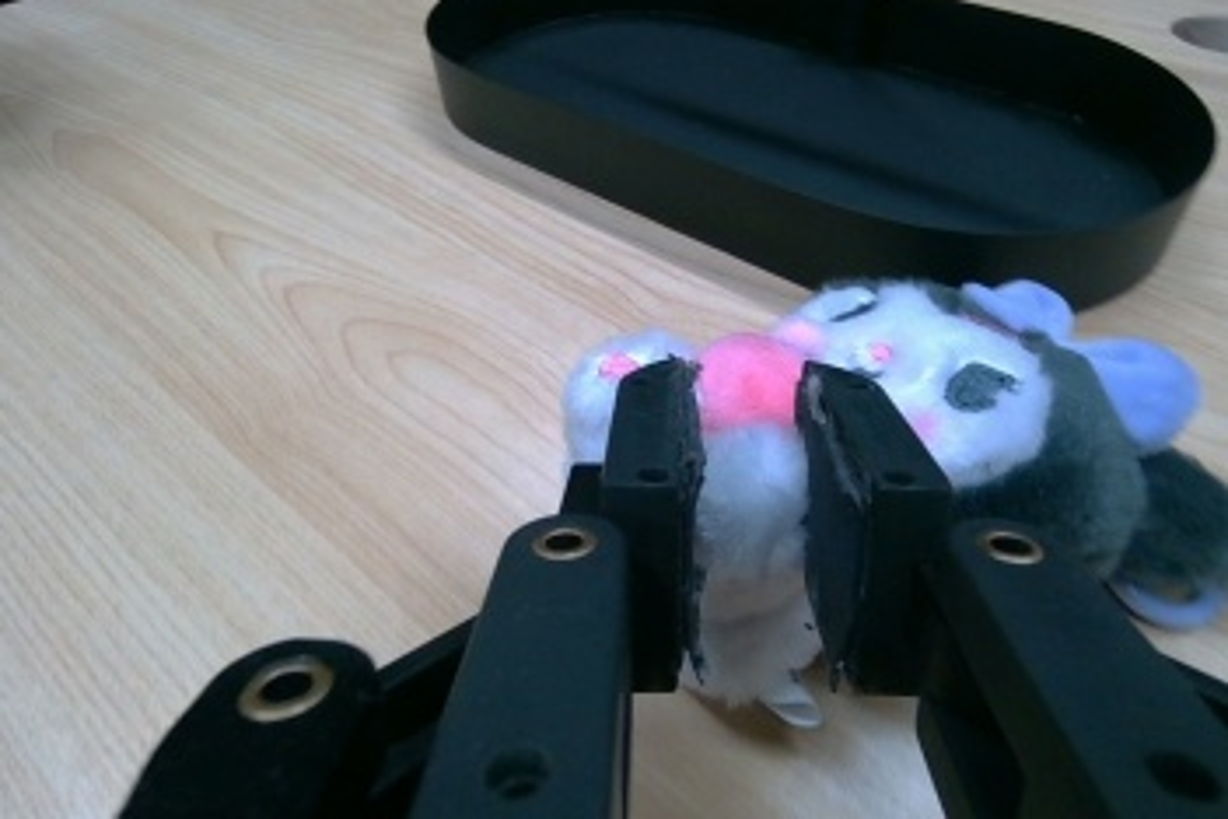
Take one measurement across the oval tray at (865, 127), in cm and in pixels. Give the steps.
Physical size ≈ 25.9 cm
Edge pixels: (447, 108), (1208, 158)
Size in pixels = √((1208 - 447)² + (158 - 108)²) = 763 px
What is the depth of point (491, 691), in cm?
5.4
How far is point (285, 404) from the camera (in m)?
0.195
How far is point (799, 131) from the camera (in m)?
0.288
